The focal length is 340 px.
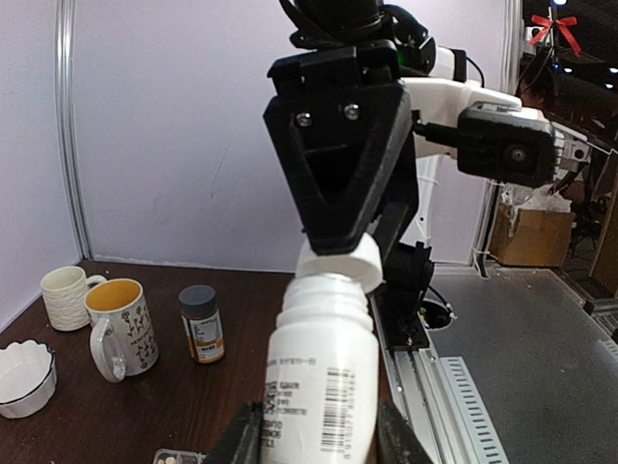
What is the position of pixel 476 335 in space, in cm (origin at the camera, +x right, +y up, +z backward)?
(29.4, -18.0, -52.5)

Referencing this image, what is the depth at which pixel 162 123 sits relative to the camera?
2.234 feet

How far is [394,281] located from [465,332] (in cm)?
16.9

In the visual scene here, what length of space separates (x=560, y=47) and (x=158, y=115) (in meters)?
0.82

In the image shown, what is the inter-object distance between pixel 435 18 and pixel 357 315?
28.49 inches

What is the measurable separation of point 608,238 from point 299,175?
3.12 m

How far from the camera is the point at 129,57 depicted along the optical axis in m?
0.62

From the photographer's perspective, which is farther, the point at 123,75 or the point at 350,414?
the point at 123,75

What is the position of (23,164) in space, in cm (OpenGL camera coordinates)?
(-62.1, 15.2, -54.4)

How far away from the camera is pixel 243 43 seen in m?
0.62

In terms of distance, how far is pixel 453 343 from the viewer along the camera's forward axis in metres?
0.51

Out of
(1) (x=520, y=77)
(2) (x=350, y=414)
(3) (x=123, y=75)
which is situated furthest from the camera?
(3) (x=123, y=75)

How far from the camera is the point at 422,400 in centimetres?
39.9

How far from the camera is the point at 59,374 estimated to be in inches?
15.23

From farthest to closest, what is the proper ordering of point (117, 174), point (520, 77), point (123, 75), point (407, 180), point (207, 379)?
point (117, 174)
point (123, 75)
point (520, 77)
point (207, 379)
point (407, 180)

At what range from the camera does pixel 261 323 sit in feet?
1.83

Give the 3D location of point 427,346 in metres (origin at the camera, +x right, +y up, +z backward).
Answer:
(0.188, -0.181, -0.494)

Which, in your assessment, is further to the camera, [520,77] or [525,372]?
[520,77]

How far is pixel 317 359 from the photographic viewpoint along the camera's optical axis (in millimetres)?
79

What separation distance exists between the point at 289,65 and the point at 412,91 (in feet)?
0.21

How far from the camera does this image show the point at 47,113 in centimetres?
60.3

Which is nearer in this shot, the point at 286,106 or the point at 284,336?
the point at 284,336

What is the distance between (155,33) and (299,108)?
0.69 meters
